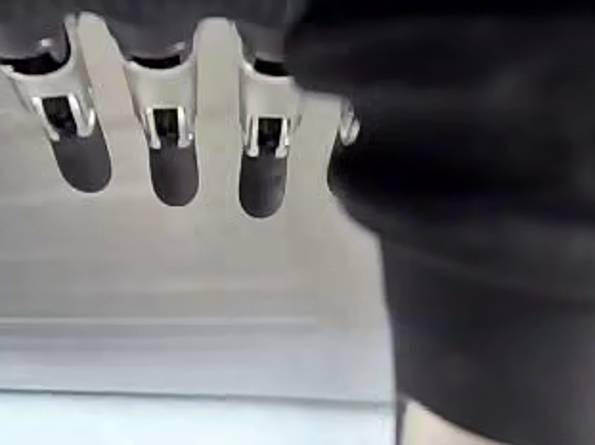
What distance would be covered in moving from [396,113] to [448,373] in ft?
0.114

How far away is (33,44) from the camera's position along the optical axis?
0.272ft

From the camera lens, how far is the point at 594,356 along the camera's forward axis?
8.3 centimetres

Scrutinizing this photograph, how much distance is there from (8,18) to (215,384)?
0.481m

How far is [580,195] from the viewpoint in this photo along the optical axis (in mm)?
67

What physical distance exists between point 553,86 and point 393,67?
0.013 m

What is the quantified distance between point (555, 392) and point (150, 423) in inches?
21.83

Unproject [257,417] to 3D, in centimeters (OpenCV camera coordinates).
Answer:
(-4.0, 19.6, 56.0)

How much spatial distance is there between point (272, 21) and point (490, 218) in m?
0.030

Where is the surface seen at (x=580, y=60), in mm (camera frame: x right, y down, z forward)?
(26, -15, 60)

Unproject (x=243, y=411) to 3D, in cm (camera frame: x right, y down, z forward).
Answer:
(-5.4, 19.1, 56.5)

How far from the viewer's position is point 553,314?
66 mm

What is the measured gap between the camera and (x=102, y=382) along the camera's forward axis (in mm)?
539

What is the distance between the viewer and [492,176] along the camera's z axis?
0.057m

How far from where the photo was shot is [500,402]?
0.093 metres

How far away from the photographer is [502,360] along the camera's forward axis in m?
0.067

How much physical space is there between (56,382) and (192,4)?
571 mm

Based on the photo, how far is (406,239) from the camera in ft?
0.206
